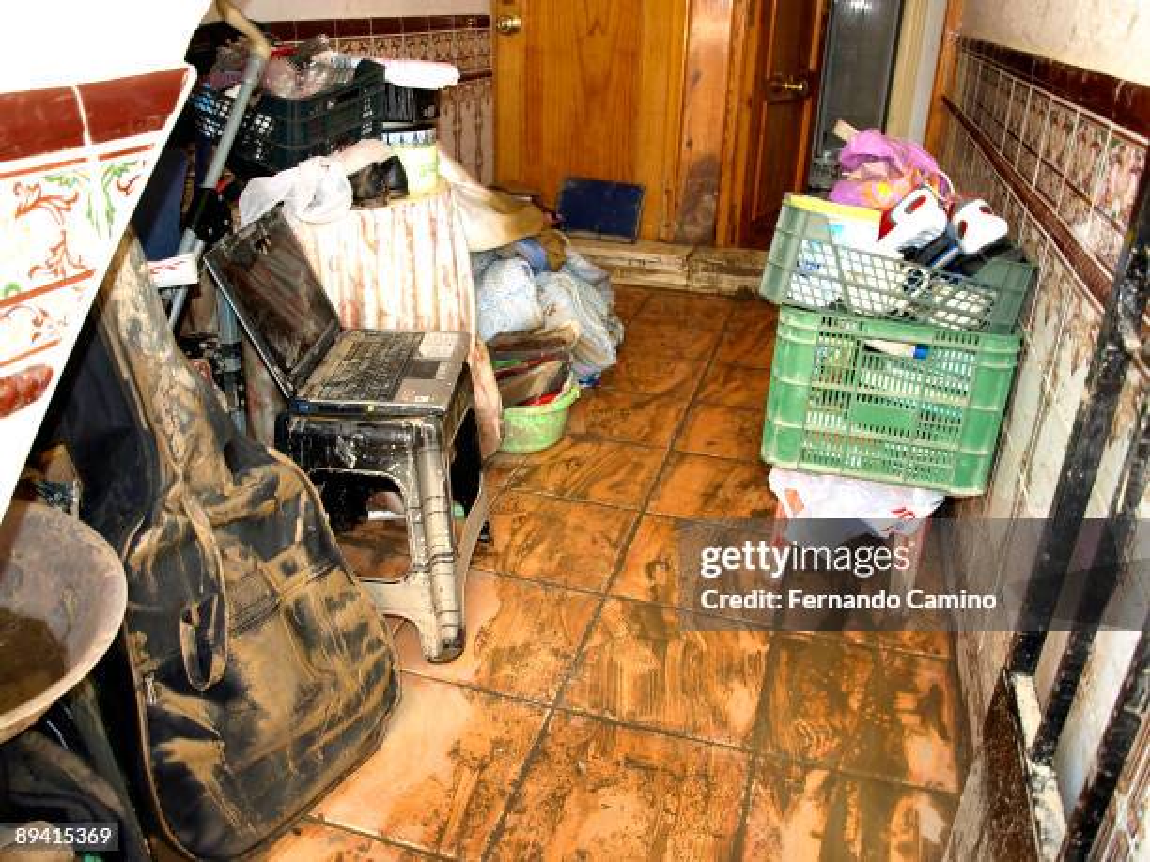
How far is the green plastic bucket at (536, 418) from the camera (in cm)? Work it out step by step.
Edges: (502, 428), (581, 393)
Physical span ≈ 26.0 cm
Apparent span = sqrt((581 - 502)^2 + (428 - 393)^2) = 86 px
Focal length ≈ 900 px
Depth = focal length * physical span / apparent span = 900 * 26.0 / 86 = 272.1 cm
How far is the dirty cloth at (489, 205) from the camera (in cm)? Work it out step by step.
Edges: (438, 160), (547, 224)
Physical span ≈ 36.9 cm
Apparent span = sqrt((547 - 438)^2 + (224 - 160)^2) = 126 px
Depth = focal length * physical span / apparent span = 900 * 36.9 / 126 = 263.6 cm
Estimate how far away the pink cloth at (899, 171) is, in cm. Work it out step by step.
Edges: (838, 165), (954, 187)
Physical span ≈ 24.1 cm
Apparent span = sqrt((954 - 838)^2 + (187 - 165)^2) = 118 px
Depth = focal length * physical span / apparent span = 900 * 24.1 / 118 = 183.8 cm
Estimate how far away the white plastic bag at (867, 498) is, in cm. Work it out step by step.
Edges: (767, 480), (943, 502)
Physical span ≈ 37.9 cm
Apparent span = sqrt((943 - 767)^2 + (502 - 480)^2) = 177 px
Depth = focal length * physical span / apparent span = 900 * 37.9 / 177 = 192.7 cm
